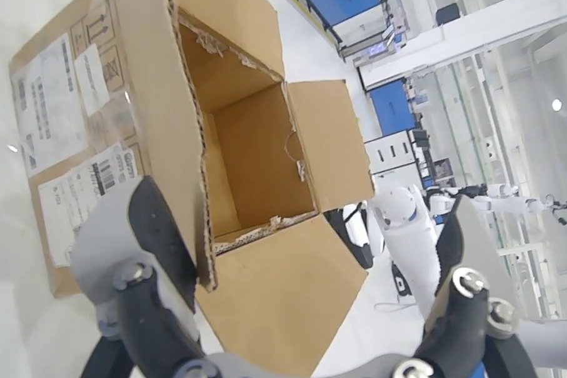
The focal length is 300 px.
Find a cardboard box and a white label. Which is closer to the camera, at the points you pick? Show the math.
Cardboard box: at (209, 86), depth ~ 45.9 cm
White label: at (67, 198), depth ~ 24.5 cm
Depths: 24.5 < 45.9
Closer to the camera: white label
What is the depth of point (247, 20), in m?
0.410
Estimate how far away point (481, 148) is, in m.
7.669
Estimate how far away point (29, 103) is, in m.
0.261
